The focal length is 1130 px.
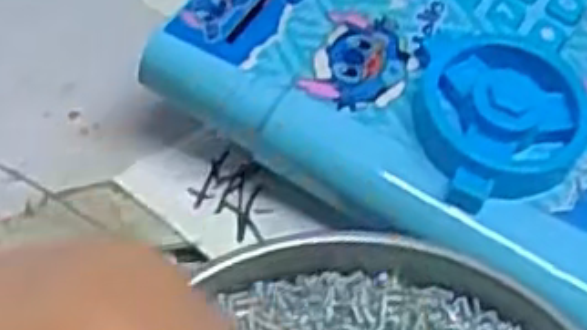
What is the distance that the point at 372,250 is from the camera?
32.1 cm

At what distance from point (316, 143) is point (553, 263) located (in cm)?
7.3

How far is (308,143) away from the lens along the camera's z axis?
327 mm

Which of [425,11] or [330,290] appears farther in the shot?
[425,11]

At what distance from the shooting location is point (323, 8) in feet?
1.14

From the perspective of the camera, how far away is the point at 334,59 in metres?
0.34

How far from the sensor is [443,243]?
0.32 m

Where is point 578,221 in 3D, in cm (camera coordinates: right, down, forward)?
(7.8, 1.5, 31.9)

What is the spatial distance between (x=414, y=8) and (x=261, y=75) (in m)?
0.06

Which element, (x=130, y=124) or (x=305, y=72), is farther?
(x=130, y=124)

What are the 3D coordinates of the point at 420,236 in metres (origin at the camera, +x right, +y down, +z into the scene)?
(0.035, 0.020, 0.318)

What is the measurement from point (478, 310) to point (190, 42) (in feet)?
0.37

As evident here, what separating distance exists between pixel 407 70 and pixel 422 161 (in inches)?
1.28

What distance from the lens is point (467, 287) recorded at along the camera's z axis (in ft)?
1.04

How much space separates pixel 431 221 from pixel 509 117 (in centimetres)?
3.6

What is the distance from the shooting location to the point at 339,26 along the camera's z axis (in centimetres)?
34.5

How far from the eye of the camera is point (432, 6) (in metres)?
0.35

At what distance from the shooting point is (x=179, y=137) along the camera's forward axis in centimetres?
36.3

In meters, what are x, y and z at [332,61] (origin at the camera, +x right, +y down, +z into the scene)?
(0.012, -0.031, 0.335)

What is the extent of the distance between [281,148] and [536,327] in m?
0.09

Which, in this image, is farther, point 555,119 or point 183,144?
point 183,144
